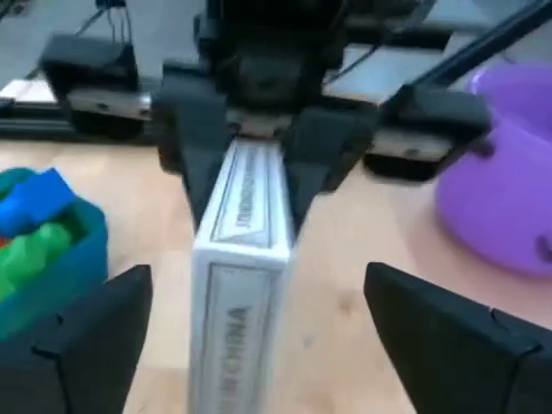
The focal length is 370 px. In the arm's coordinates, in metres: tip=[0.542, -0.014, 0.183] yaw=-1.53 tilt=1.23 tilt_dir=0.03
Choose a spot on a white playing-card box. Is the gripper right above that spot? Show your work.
White playing-card box: pixel (239, 247)
Where the gripper would land: (255, 275)
Error right in the image ≈ -0.007 m
Error up in the image ≈ -0.019 m (measured parallel to the ground, though from here the point appears above the landing spot)
Image right, in the arm's axes = (cos(yaw), sin(yaw)) = (cos(-1.53), sin(-1.53)) = (0.041, -0.999)
Image up, in the arm's axes = (-sin(yaw), cos(yaw)) = (0.999, 0.041)
Move = error right × image right + error up × image up = -0.007 × (0.041, -0.999) + (-0.019) × (0.999, 0.041) = (-0.019, 0.006) m
Target = tip + move = (0.542, -0.014) + (-0.019, 0.006) = (0.523, -0.008) m
Length of the move = √((-0.019)² + 0.006²) = 0.01992 m
Lined up (within 0.02 m)? 0.01992 < 0.02, so yes
